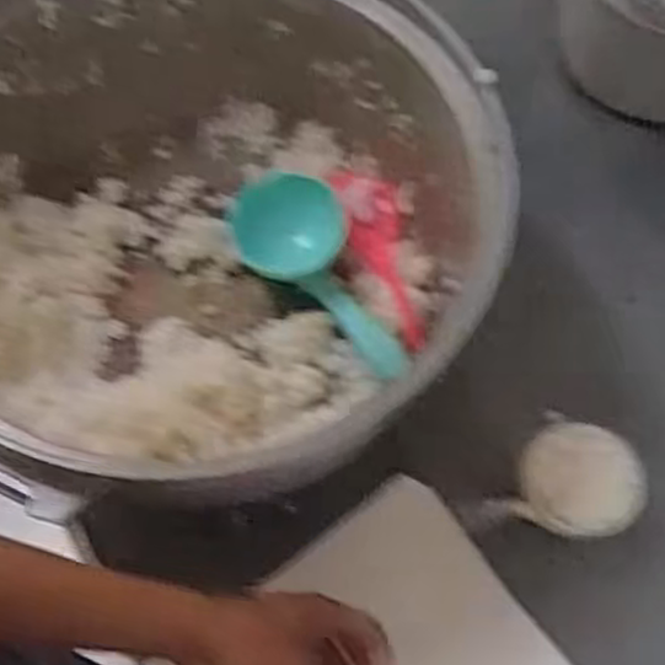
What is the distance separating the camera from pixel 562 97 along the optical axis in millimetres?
1002

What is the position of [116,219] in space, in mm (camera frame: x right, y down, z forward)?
(-197, -102, 876)

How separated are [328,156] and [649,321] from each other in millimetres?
348

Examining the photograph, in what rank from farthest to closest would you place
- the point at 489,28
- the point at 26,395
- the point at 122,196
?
the point at 489,28 → the point at 122,196 → the point at 26,395

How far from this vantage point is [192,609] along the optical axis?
572mm

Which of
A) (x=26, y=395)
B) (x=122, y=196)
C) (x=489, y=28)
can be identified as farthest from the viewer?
(x=489, y=28)

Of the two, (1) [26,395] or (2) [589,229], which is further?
(2) [589,229]

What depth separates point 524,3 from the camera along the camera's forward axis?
3.161ft

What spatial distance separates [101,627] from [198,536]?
0.253 metres

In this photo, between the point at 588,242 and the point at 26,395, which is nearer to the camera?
the point at 26,395

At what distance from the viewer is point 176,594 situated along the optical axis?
1.874 feet

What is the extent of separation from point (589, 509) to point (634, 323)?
267 millimetres

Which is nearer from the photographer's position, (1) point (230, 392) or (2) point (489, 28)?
(1) point (230, 392)

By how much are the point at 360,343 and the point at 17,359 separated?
0.921ft

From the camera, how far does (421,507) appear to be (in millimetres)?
766

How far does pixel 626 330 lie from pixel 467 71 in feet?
1.107

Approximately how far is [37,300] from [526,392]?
0.483 meters

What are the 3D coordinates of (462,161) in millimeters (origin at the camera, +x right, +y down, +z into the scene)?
(104, -136, 788)

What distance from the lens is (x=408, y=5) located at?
77.0 centimetres

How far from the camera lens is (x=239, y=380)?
0.777m

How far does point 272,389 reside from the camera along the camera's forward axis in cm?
78.4

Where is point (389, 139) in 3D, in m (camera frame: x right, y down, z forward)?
(0.049, -0.167, 0.855)

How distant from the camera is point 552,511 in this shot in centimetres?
74.9
